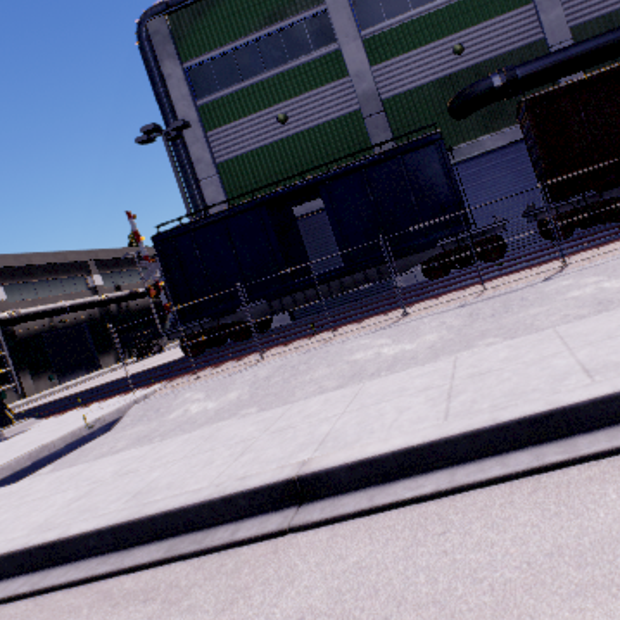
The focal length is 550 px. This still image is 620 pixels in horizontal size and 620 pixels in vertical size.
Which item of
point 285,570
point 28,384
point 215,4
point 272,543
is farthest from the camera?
point 28,384

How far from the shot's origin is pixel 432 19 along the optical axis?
854 inches

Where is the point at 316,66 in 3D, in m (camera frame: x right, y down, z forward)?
(0.40, -10.59, 23.42)

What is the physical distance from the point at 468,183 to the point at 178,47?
567 inches

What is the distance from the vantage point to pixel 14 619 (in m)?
4.76

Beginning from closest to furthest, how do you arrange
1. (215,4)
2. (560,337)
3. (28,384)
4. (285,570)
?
(285,570), (560,337), (215,4), (28,384)

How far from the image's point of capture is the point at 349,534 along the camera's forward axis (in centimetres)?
392

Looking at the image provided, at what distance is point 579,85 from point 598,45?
14.5ft

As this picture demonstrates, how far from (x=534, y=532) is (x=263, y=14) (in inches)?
998

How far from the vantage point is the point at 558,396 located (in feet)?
13.5

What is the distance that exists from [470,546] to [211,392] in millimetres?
11016

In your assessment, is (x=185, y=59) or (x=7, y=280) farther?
(x=7, y=280)

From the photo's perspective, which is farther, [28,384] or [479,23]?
[28,384]

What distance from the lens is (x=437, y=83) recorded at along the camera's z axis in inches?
867

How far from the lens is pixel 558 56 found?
1908cm

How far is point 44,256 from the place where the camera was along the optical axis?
49.3 metres

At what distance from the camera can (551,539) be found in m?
2.93

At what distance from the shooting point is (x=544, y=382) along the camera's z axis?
4.64 meters

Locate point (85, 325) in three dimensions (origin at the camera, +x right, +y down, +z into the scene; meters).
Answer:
(-19.23, 1.12, 52.02)

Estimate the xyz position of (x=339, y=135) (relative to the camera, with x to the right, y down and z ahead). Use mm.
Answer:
(1377, -7623, 23569)

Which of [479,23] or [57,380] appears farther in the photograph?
[57,380]

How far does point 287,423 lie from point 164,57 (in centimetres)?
2334

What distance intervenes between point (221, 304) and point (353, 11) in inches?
535
